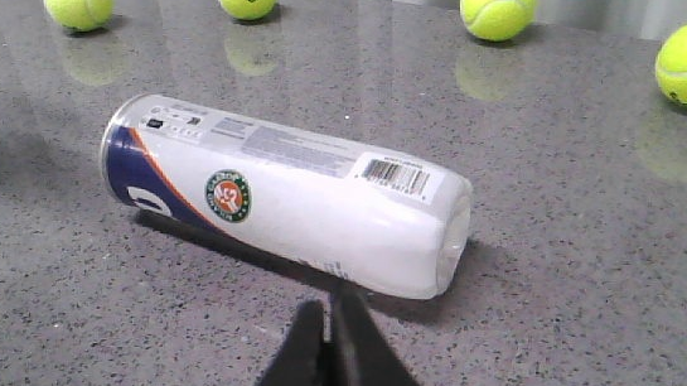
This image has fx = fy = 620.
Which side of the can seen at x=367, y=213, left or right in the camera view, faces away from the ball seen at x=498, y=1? left
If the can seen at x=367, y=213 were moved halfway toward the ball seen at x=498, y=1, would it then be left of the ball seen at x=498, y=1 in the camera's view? yes
